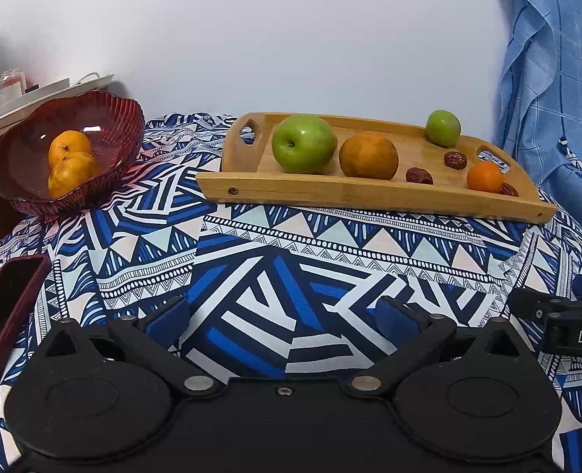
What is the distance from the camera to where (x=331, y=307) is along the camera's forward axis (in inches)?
6.20

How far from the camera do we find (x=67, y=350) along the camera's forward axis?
69 millimetres

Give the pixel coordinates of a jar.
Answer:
(10, 84)

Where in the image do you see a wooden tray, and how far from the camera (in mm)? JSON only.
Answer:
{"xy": [362, 191], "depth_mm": 220}

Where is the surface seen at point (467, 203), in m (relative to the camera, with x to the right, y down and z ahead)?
(0.159, -0.029, 0.221)

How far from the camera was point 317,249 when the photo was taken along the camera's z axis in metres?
0.20

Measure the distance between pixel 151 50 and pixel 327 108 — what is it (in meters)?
0.42

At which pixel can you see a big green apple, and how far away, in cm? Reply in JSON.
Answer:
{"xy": [304, 143], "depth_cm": 22.9}

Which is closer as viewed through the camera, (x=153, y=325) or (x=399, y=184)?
(x=153, y=325)

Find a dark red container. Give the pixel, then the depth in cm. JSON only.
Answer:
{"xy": [110, 137], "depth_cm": 30.7}

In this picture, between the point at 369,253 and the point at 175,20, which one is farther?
the point at 175,20

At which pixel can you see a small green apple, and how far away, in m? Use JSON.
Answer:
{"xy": [443, 127], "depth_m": 0.366}

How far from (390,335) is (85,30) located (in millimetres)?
817

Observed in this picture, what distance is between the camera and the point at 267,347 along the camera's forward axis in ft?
0.45

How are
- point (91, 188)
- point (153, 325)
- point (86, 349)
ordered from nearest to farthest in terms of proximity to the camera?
point (86, 349) < point (153, 325) < point (91, 188)

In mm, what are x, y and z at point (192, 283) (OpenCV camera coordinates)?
(-61, 30, 170)

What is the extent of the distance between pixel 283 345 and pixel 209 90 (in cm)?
58.1

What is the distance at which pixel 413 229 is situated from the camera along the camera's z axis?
21.4 cm

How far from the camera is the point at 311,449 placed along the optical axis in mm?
42

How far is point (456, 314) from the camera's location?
0.493ft

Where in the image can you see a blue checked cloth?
[546, 86]

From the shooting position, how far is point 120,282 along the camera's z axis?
0.546 feet

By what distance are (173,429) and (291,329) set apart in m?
0.11
